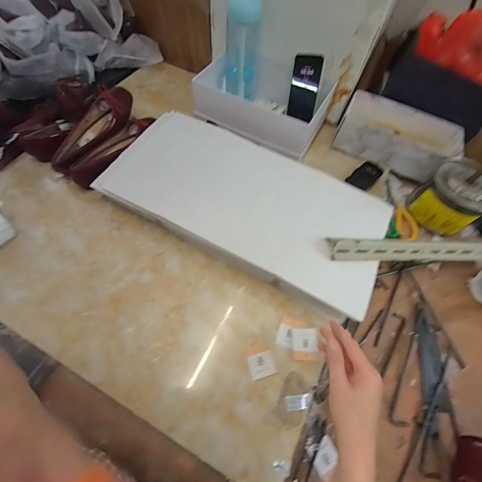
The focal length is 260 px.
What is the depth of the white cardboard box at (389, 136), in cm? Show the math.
Opposite edges: (346, 111), (461, 157)
True span ≈ 31.1 cm
Span in pixels = √((461 - 346)² + (157 - 111)²) = 124 px
Depth = focal length · true span / span in pixels = 260 · 31.1 / 124 = 65.2 cm
